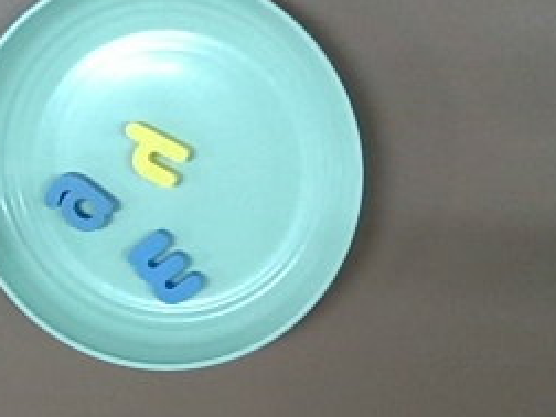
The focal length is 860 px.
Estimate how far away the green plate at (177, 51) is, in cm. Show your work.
Physical size ≈ 19.7 cm
Edges: (16, 23), (305, 311)
Size in pixels = √((305 − 16)² + (311 − 23)²) = 408 px
Depth = focal length × physical size / size in pixels = 860 × 19.7 / 408 = 41.5 cm
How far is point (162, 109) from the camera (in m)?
0.431
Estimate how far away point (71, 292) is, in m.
0.443
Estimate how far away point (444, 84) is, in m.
0.421
